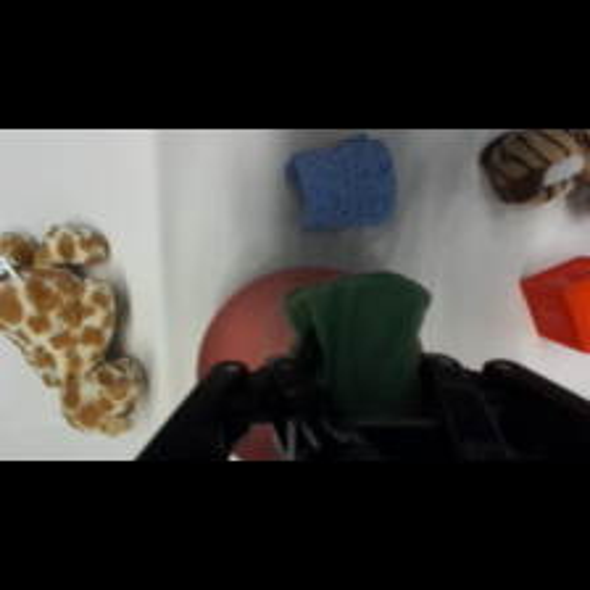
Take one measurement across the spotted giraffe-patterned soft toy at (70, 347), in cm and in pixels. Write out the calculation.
Real size: about 16.1 cm
Edge pixels: (42, 243), (93, 431)
Size in the image = sqrt((93 - 42)^2 + (431 - 243)^2) = 195 px
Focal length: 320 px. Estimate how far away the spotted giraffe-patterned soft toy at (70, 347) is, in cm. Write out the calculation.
Depth = focal length * real size / size in the image = 320 * 16.1 / 195 = 26.4 cm
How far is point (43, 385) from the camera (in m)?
0.31
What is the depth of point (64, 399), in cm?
25.7
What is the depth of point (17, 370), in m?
0.31
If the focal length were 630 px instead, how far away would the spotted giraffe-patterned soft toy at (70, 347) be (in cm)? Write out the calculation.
Depth = focal length * real size / size in the image = 630 * 16.1 / 195 = 52.0 cm
